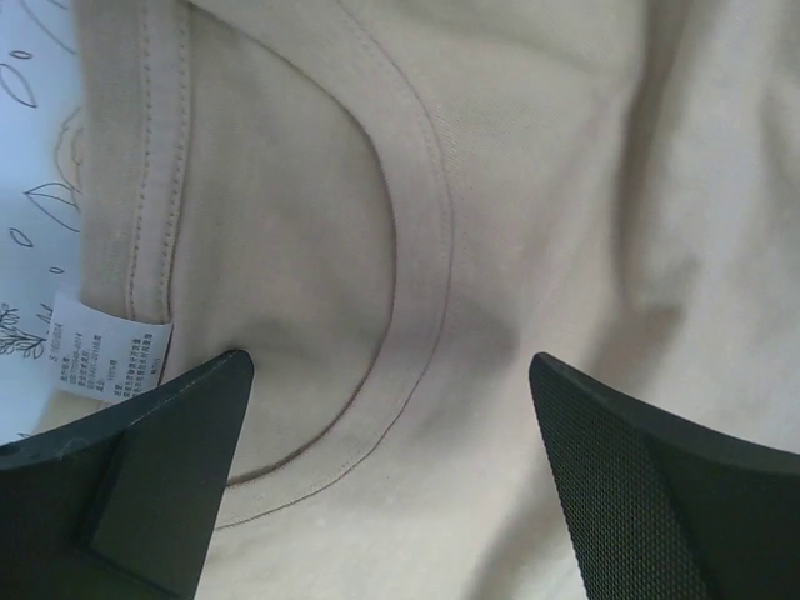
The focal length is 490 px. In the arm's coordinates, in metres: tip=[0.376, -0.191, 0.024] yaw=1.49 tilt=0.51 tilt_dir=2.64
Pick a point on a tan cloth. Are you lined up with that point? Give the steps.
Tan cloth: pixel (395, 199)
Going straight down, the gripper lands at: (379, 349)
Gap right in the image ~ 0.004 m
Gap up in the image ~ 0.047 m
Image right, in the arm's axes = (cos(yaw), sin(yaw)) = (cos(1.49), sin(1.49)) = (0.081, 0.997)
Image up, in the arm's axes = (-sin(yaw), cos(yaw)) = (-0.997, 0.081)
Move = gap right * image right + gap up * image up = 0.004 * (0.081, 0.997) + 0.047 * (-0.997, 0.081) = (-0.047, 0.008) m
Goal = tip + move = (0.376, -0.191) + (-0.047, 0.008) = (0.329, -0.183) m
Distance to move = sqrt((-0.047)**2 + 0.008**2) = 0.048 m
Lined up (within 0.02 m)? 0.048 >= 0.02, so no
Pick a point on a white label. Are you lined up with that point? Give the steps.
White label: pixel (104, 356)
Going straight down, the gripper lands at: (379, 349)
Gap right in the image ~ -0.080 m
Gap up in the image ~ 0.008 m
Image right, in the arm's axes = (cos(yaw), sin(yaw)) = (cos(1.49), sin(1.49)) = (0.081, 0.997)
Image up, in the arm's axes = (-sin(yaw), cos(yaw)) = (-0.997, 0.081)
Move = gap right * image right + gap up * image up = -0.080 * (0.081, 0.997) + 0.008 * (-0.997, 0.081) = (-0.014, -0.079) m
Goal = tip + move = (0.376, -0.191) + (-0.014, -0.079) = (0.362, -0.270) m
Distance to move = sqrt((-0.014)**2 + (-0.079)**2) = 0.080 m
Lined up (within 0.02 m)? 0.080 >= 0.02, so no
